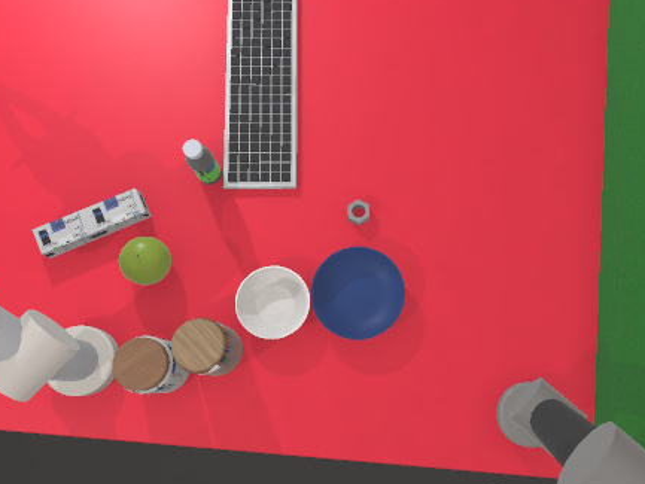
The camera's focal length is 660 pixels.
Query: How far back from the lens is the jar at (206, 347)?
Result: 104.1 cm.
Query: The jar at (206, 347) and the spot at pixel (197, 283): distance?
Result: 19.7 cm.
Query: Camera distance of the spot at pixel (297, 325)?
Result: 115.5 cm.
